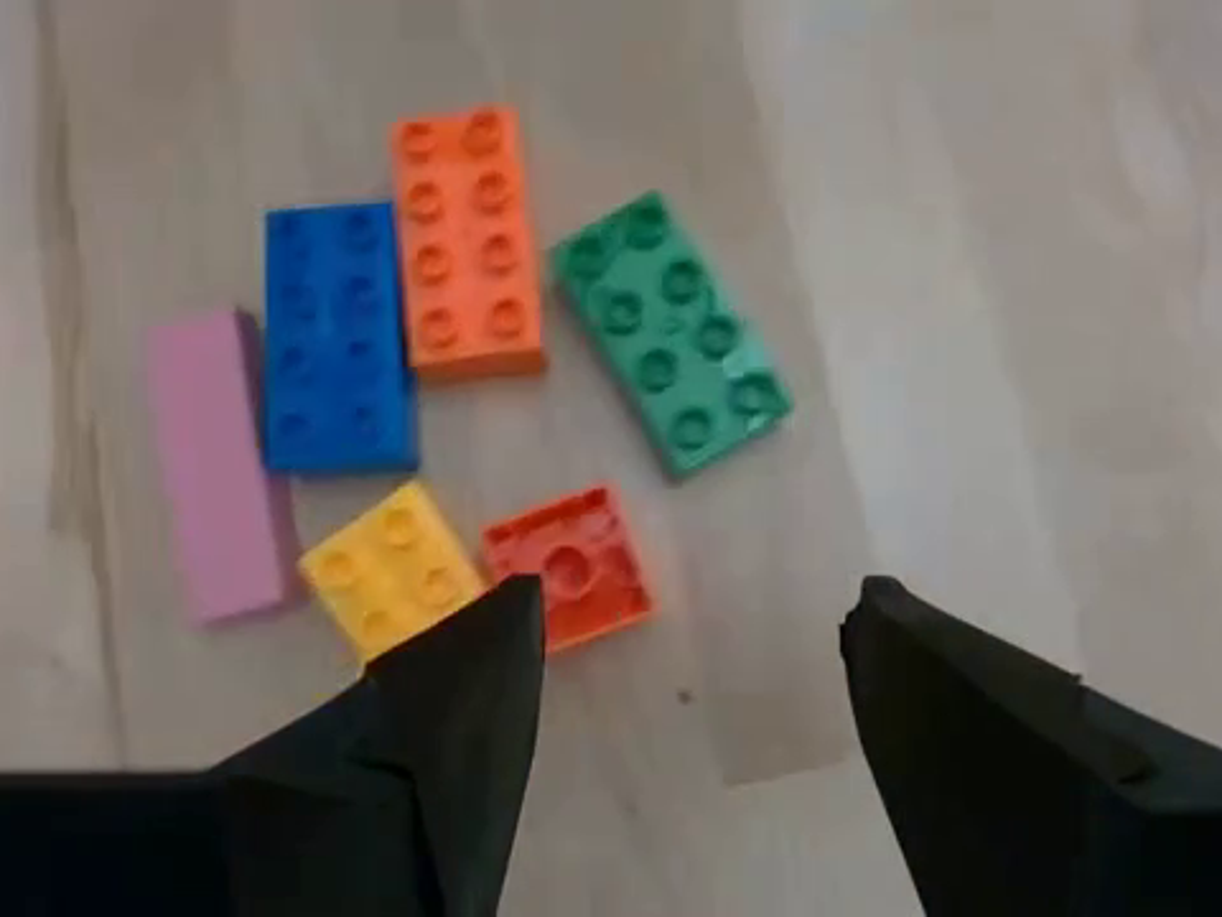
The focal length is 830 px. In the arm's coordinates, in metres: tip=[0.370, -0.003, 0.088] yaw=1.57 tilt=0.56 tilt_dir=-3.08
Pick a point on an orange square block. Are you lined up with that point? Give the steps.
Orange square block: pixel (566, 543)
Where the gripper would land: (679, 618)
Offset right in the picture ≈ -0.025 m
Offset up in the picture ≈ 0.016 m
Picture right, in the arm's axes = (cos(yaw), sin(yaw)) = (cos(1.57), sin(1.57)) = (0.001, 1.000)
Picture up, in the arm's axes = (-sin(yaw), cos(yaw)) = (-1.000, 0.001)
Move = offset right × picture right + offset up × picture up = -0.025 × (0.001, 1.000) + 0.016 × (-1.000, 0.001) = (-0.016, -0.025) m
Goal = tip + move = (0.370, -0.003) + (-0.016, -0.025) = (0.354, -0.028) m
Length of the move = √((-0.016)² + (-0.025)²) = 0.030 m
Lined up (within 0.02 m)? 0.030 ≥ 0.02, so no
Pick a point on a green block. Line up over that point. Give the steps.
Green block: pixel (686, 355)
Where the gripper would land: (679, 618)
Offset right in the picture ≈ 0.002 m
Offset up in the picture ≈ 0.061 m
Picture right, in the arm's axes = (cos(yaw), sin(yaw)) = (cos(1.57), sin(1.57)) = (0.001, 1.000)
Picture up, in the arm's axes = (-sin(yaw), cos(yaw)) = (-1.000, 0.001)
Move = offset right × picture right + offset up × picture up = 0.002 × (0.001, 1.000) + 0.061 × (-1.000, 0.001) = (-0.061, 0.002) m
Goal = tip + move = (0.370, -0.003) + (-0.061, 0.002) = (0.309, -0.001) m
Length of the move = √((-0.061)² + 0.002²) = 0.061 m
Already lined up (within 0.02 m)? 0.061 ≥ 0.02, so no
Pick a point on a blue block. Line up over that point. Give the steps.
Blue block: pixel (342, 398)
Where the gripper would land: (679, 618)
Offset right in the picture ≈ -0.078 m
Offset up in the picture ≈ 0.050 m
Picture right, in the arm's axes = (cos(yaw), sin(yaw)) = (cos(1.57), sin(1.57)) = (0.001, 1.000)
Picture up, in the arm's axes = (-sin(yaw), cos(yaw)) = (-1.000, 0.001)
Move = offset right × picture right + offset up × picture up = -0.078 × (0.001, 1.000) + 0.050 × (-1.000, 0.001) = (-0.050, -0.078) m
Goal = tip + move = (0.370, -0.003) + (-0.050, -0.078) = (0.320, -0.081) m
Length of the move = √((-0.050)² + (-0.078)²) = 0.093 m
Already lined up (within 0.02 m)? 0.093 ≥ 0.02, so no
